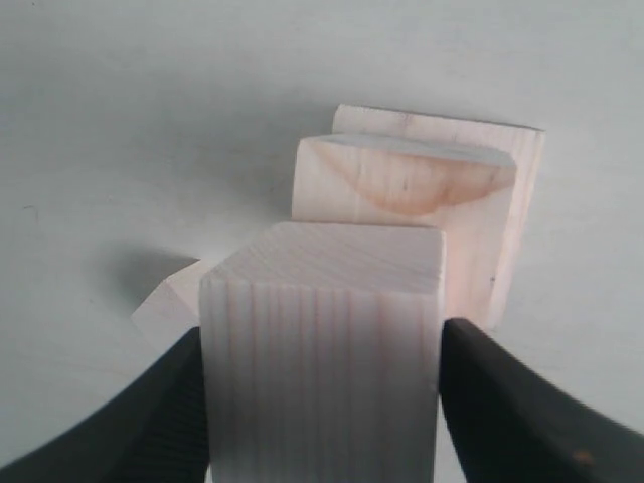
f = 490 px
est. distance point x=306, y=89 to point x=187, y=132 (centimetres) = 8.3
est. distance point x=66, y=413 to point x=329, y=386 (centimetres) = 38.1
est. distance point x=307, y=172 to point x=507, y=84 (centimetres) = 15.6
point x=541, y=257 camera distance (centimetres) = 26.5
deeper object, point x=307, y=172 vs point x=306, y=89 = point x=306, y=89
